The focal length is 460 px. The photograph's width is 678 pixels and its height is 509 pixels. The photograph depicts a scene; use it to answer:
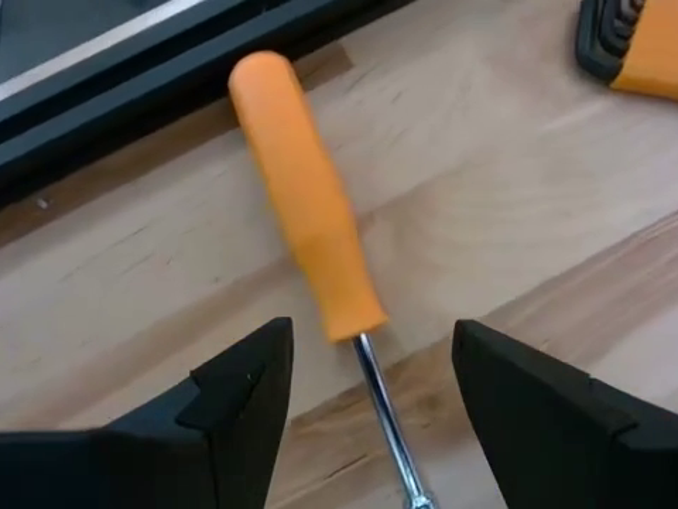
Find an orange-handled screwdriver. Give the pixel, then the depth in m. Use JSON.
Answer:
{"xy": [305, 212], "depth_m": 0.129}

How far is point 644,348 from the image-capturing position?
0.458 feet

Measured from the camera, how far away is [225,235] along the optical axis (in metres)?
0.148

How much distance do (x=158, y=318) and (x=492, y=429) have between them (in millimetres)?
105

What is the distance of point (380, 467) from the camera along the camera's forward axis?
136 mm

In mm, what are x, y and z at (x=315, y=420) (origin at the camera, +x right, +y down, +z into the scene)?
(-7, 51, 139)

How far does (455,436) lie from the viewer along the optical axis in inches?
5.41

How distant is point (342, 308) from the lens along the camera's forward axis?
126mm

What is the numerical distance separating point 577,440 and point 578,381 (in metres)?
0.013

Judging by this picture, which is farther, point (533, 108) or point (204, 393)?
point (533, 108)

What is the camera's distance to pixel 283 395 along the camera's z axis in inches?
3.73

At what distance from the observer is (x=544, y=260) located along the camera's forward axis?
14.5 centimetres

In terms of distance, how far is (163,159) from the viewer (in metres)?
0.153

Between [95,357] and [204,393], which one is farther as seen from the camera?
[95,357]

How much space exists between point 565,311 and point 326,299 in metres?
0.076

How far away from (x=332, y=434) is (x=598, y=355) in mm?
85

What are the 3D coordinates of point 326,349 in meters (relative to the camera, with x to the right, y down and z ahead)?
(-0.004, 0.030, 0.142)
